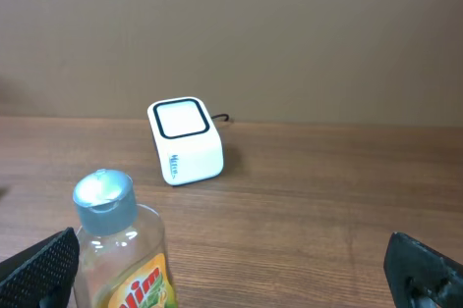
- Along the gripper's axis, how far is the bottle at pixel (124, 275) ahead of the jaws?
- 5.8cm
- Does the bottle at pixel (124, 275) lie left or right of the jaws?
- left
